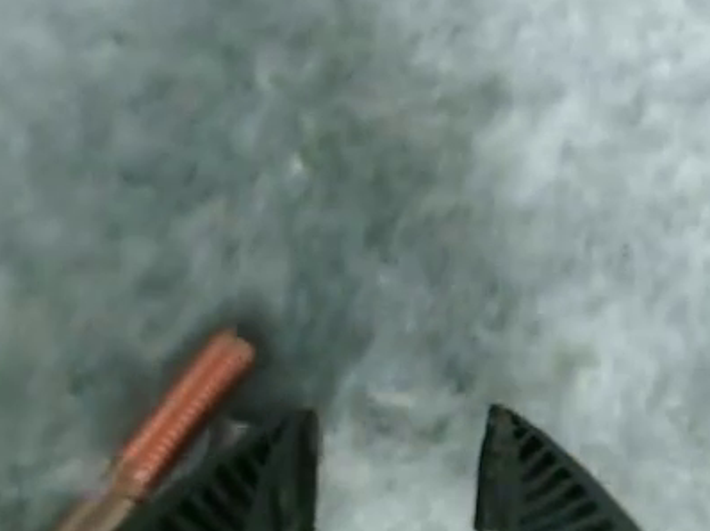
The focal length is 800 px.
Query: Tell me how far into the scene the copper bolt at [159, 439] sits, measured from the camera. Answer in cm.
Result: 13.4
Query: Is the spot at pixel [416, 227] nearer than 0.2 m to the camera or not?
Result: Yes
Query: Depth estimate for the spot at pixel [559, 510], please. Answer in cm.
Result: 10.1
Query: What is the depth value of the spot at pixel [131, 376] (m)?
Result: 0.140
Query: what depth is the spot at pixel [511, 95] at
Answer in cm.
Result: 14.3
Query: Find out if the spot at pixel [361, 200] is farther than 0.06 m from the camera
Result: Yes
